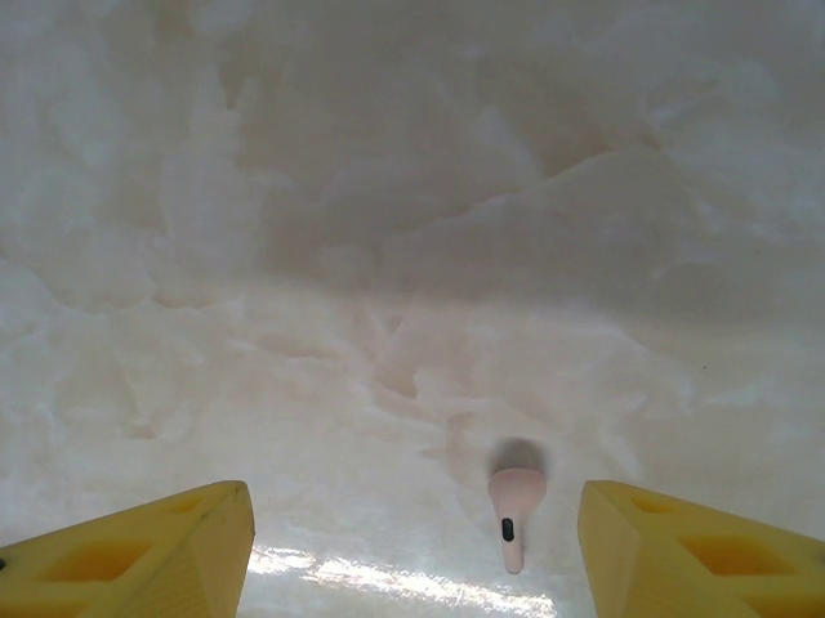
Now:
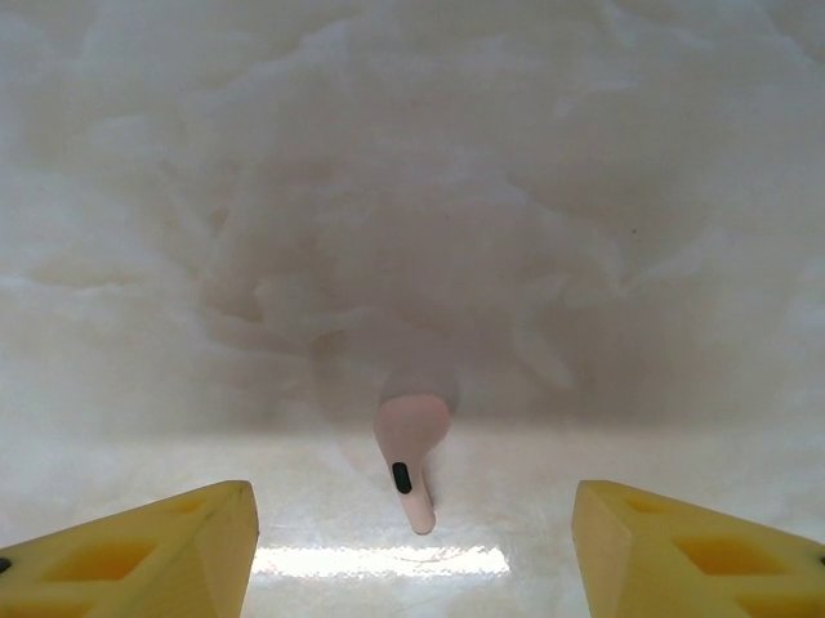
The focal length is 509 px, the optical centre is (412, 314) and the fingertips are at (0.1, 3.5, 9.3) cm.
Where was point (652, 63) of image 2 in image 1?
[733, 247]
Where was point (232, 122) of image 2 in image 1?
[414, 258]
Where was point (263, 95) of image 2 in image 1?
[439, 241]
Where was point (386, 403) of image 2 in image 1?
[501, 471]
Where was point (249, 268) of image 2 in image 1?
[411, 359]
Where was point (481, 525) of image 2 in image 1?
[557, 574]
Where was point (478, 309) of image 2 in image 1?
[576, 410]
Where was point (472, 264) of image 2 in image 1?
[576, 378]
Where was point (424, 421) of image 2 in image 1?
[528, 489]
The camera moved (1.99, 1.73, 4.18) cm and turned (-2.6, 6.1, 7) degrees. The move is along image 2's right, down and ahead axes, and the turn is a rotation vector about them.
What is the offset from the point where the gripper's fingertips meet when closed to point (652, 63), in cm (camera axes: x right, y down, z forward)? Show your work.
Same point in image 1: (733, 247)
Lens distortion: small
Corrected for the turn = (733, 247) rotated by (2.6, -6.1, -7) degrees = (653, 194)
Shift in y = 194 - 63 = 131 px
Pixels from centre = 194 - 314 = -120 px
Depth = (focal length * move down - pixels from centre * move ahead) / shift = (509 * 1.73 - (-120) * 4.18) / 131 = (880.57 - (-501.6)) / 131 = 1382.17 / 131 = 10.6 cm
Right of the camera = (x - centre x) * depth / focal length = (652 - 412) * 10.6 / 509 = 5.0 cm
Down from the camera = (y - centre y) * depth / focal length = (63 - 314) * 10.6 / 509 = -5.2 cm
From the fingertips = (right, down, depth) - fingertips = (5.0, -5.2, 10.6) - (0.1, 3.5, 9.3) = (4.9, -8.7, 1.3) cm
Would closing now pinch that exact spot? no
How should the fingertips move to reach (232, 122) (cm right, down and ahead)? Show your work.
Same point in image 1: (414, 258)
Lens distortion: small
Corrected for the turn = (414, 258) rotated by (2.6, -6.1, -7) degrees = (351, 238)
Shift in x = 351 - 232 = 119 px
Pixels from centre = 351 - 412 = -61 px
Depth = (focal length * move right - pixels from centre * move ahead) / shift = (509 * 1.99 - (-61) * 4.18) / 119 = (1012.91 - (-254.98)) / 119 = 1267.89 / 119 = 10.7 cm
Right of the camera = (x - centre x) * depth / focal length = (232 - 412) * 10.7 / 509 = -3.8 cm
Down from the camera = (y - centre y) * depth / focal length = (122 - 314) * 10.7 / 509 = -4.0 cm
From the fingertips = (right, down, depth) - fingertips = (-3.8, -4.0, 10.7) - (0.1, 3.5, 9.3) = (-3.9, -7.5, 1.4) cm
Would closing now pinch that exact spot? no
